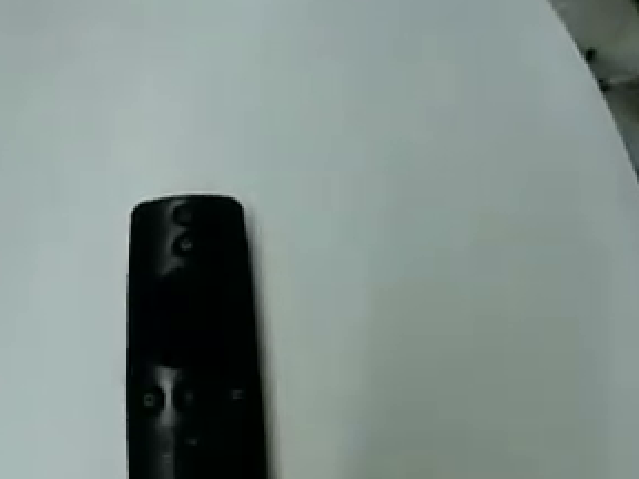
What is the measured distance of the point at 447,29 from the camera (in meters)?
0.27

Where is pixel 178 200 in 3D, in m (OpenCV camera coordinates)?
(-0.041, -0.012, 0.136)

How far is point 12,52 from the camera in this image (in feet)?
0.67

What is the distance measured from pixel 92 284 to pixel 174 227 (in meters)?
0.04

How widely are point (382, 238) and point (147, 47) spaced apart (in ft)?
0.49

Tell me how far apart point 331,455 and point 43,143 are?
0.17m

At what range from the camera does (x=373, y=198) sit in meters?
0.18

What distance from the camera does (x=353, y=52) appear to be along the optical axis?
0.766 ft

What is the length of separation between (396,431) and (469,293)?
6.0 centimetres

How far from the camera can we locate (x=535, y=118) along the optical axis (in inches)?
9.37

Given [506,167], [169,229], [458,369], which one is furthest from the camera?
[506,167]

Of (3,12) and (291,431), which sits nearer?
(291,431)

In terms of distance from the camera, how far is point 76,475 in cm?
11.3

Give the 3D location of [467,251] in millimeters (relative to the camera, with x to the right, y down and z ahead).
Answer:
(58, 3, 180)

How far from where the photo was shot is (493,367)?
0.518 feet

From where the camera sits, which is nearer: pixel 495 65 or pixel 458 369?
pixel 458 369

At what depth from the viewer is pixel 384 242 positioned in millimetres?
174

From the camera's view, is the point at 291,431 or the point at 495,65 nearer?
the point at 291,431

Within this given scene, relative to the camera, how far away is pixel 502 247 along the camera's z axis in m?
0.18

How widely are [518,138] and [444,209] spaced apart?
0.07 m

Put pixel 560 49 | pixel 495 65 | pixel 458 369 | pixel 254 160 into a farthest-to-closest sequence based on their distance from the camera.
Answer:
pixel 560 49
pixel 495 65
pixel 254 160
pixel 458 369

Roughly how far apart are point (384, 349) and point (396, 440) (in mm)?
30

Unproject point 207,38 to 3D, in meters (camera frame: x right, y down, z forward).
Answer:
(-0.051, -0.105, 0.222)
